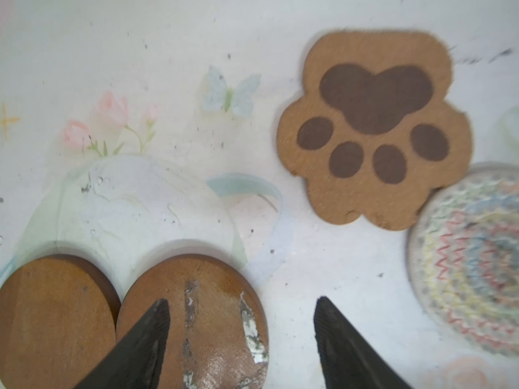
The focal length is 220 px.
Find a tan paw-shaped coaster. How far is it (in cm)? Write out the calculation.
Position in the image: (375, 139)
Opposite edges: (277, 130), (470, 130)
Apparent size = 470 - 277 = 193 px
Actual size ~ 12.0 cm
Depth = focal length * actual size / apparent size = 220 * 12.0 / 193 = 13.7 cm
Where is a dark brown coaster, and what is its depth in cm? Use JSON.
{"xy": [217, 343], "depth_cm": 14.7}
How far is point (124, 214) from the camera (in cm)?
17.0
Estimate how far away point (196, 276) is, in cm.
15.0
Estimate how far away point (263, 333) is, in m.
0.14
